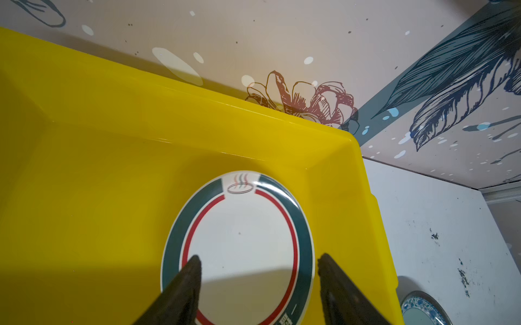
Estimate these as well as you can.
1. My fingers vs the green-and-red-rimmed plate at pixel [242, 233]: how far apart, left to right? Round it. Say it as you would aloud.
Left: two centimetres
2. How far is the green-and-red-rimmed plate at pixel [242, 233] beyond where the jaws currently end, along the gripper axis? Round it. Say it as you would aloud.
Nine centimetres
